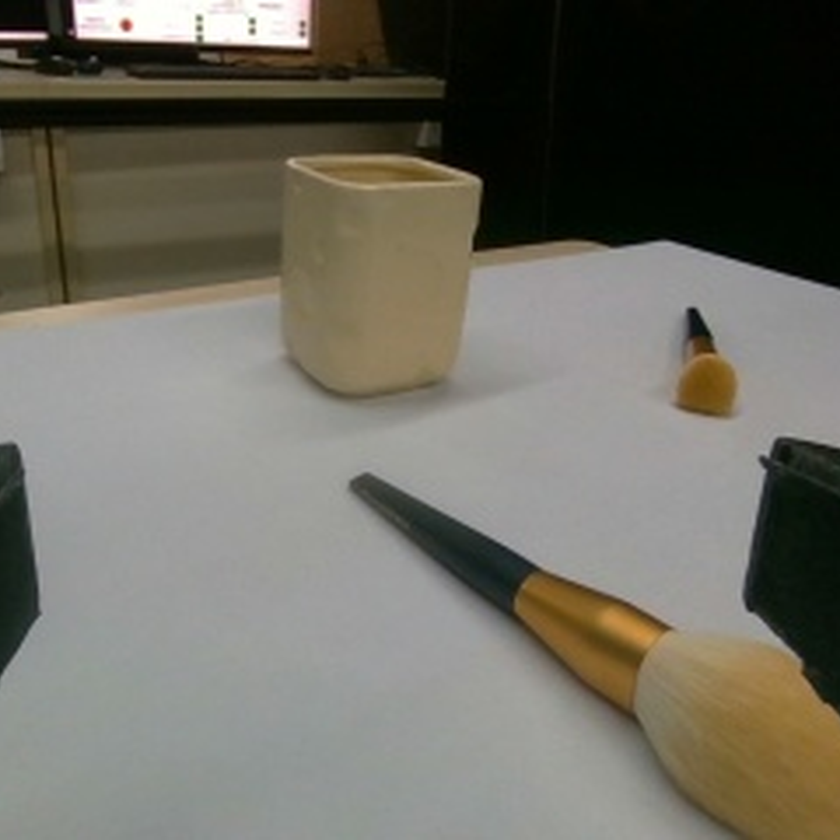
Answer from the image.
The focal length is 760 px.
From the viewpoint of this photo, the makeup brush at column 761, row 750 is 17.2 cm away.
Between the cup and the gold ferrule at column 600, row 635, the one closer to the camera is the gold ferrule.
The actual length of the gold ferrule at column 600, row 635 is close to 4.1 cm.
